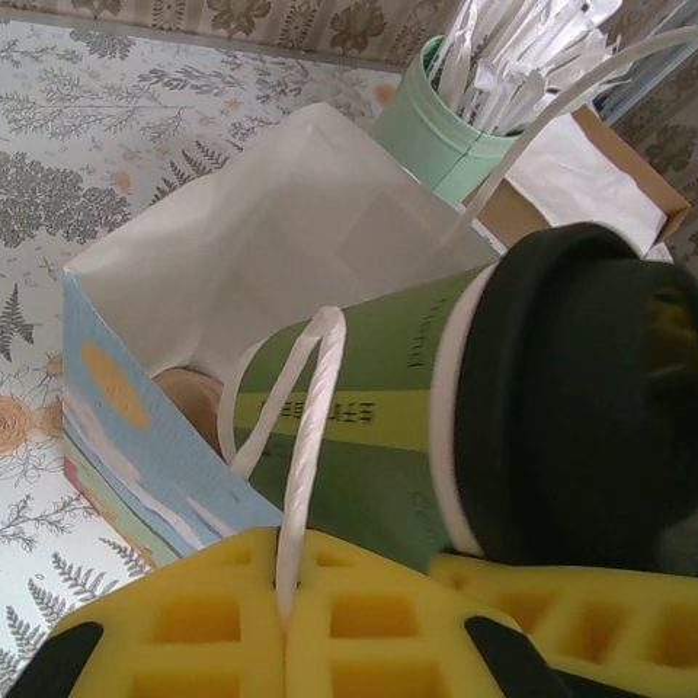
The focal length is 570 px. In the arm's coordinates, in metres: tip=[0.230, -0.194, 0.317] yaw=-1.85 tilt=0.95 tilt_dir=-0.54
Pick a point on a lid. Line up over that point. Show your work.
Lid: at (588, 409)
Where the gripper would land: (115, 609)
Offset right in the picture ~ 0.043 m
Offset up in the picture ~ 0.021 m
Picture right, in the arm's axes = (cos(yaw), sin(yaw)) = (cos(-1.85), sin(-1.85)) = (-0.276, -0.961)
Picture up, in the arm's axes = (-sin(yaw), cos(yaw)) = (0.961, -0.276)
Move = offset right * picture right + offset up * picture up = 0.043 * (-0.276, -0.961) + 0.021 * (0.961, -0.276) = (0.008, -0.047) m
Target = tip + move = (0.230, -0.194) + (0.008, -0.047) = (0.238, -0.241) m
Length of the move = sqrt(0.008**2 + (-0.047)**2) = 0.048 m
Lined up to begin with (within 0.02 m)? 0.048 >= 0.02, so no
